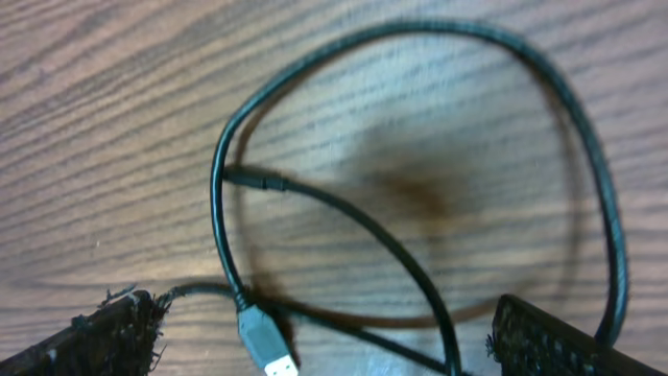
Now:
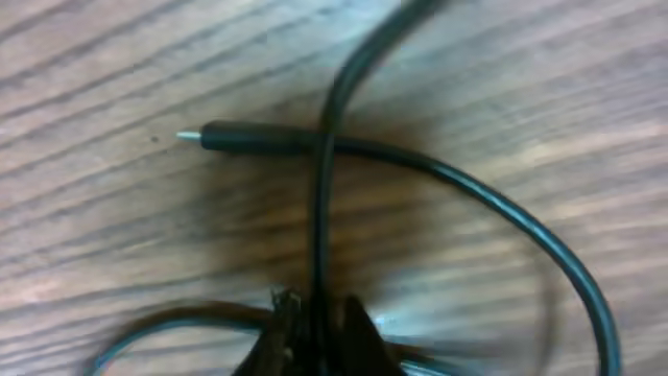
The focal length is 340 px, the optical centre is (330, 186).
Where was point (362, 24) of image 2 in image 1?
[376, 122]
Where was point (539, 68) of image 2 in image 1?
[497, 158]
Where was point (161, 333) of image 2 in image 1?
[227, 311]
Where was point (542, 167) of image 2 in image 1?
[499, 227]
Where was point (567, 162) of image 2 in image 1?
[518, 225]
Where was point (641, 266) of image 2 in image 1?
[580, 312]
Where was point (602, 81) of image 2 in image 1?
[544, 170]
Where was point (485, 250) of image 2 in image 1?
[456, 282]
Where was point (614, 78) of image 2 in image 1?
[553, 169]
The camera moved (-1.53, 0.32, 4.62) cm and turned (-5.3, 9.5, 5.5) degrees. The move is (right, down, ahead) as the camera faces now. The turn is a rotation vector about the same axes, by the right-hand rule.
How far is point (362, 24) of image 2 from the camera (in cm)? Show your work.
Same point in image 1: (376, 122)
Lens distortion: small
Corrected for the turn = (376, 122) rotated by (5.3, -9.5, -5.5) degrees = (312, 88)
Shift in y = 88 - 24 = 64 px
Pixels from centre = 88 - 186 = -98 px
Depth = (focal length · move down - pixels from centre · move ahead) / shift = (340 · 0.32 - (-98) · 4.62) / 64 = (108.8 - (-452.76)) / 64 = 561.56 / 64 = 8.8 cm
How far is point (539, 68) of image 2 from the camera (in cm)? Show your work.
Same point in image 1: (497, 158)
Lens distortion: small
Corrected for the turn = (497, 158) rotated by (5.3, -9.5, -5.5) degrees = (429, 116)
Shift in x = 429 - 539 = -110 px
Pixels from centre = 429 - 330 = 99 px
Depth = (focal length · move right - pixels from centre · move ahead) / shift = (340 · (-1.53) - 99 · 4.62) / (-110) = (-520.2 - 457.38) / (-110) = -977.58 / (-110) = 8.9 cm
